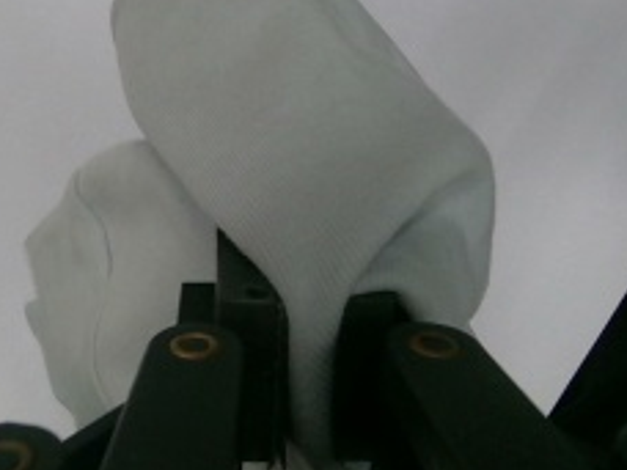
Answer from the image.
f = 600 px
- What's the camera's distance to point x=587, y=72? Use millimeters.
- 330 millimeters, roughly.
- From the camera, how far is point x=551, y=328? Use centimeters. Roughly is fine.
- Somewhere near 33 centimeters.
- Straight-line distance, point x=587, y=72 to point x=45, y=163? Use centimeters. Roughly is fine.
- Around 28 centimeters.
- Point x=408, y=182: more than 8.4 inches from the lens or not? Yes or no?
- No
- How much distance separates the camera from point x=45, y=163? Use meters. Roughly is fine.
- Somewhere near 0.29 meters.
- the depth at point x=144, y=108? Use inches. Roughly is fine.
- 5 inches from the camera.
